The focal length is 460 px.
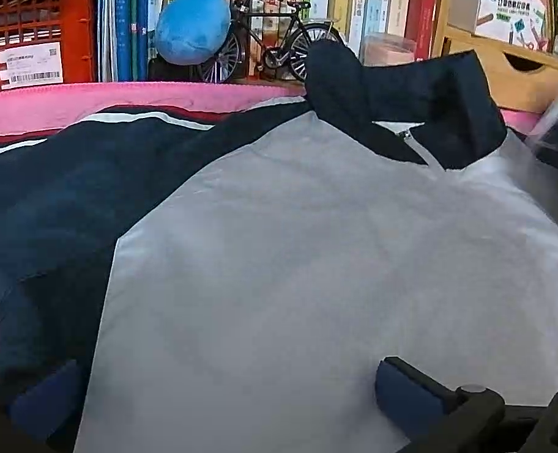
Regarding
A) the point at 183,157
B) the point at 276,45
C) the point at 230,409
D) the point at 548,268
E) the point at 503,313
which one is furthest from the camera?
the point at 276,45

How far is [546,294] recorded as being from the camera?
190mm

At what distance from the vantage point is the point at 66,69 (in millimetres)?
383

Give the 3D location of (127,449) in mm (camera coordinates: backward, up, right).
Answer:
(-110, -61, -41)

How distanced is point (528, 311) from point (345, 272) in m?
0.09

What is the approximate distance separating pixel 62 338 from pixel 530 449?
135 mm

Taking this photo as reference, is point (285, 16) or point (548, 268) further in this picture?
point (285, 16)

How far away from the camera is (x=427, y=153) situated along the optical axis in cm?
32.1

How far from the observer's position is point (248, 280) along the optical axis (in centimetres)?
17.8

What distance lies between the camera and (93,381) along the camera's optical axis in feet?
0.42

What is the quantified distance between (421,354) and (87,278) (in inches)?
4.96

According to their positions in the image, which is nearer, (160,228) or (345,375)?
(345,375)

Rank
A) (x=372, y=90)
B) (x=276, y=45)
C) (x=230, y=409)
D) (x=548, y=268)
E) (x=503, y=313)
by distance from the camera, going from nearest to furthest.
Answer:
(x=230, y=409)
(x=503, y=313)
(x=548, y=268)
(x=372, y=90)
(x=276, y=45)

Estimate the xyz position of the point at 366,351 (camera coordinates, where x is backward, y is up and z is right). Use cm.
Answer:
(-15.2, -4.2, 3.1)

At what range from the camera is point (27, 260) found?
154 millimetres

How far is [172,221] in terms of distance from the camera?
206 millimetres

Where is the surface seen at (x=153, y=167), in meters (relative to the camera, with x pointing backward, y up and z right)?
(-0.245, 0.033, -0.069)

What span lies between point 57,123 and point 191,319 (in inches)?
9.56

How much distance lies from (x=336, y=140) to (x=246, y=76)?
19.4 centimetres

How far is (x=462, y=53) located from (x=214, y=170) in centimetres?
25.2

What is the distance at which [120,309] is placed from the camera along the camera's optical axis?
0.512ft

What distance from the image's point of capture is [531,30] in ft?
1.51

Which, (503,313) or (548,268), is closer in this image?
(503,313)
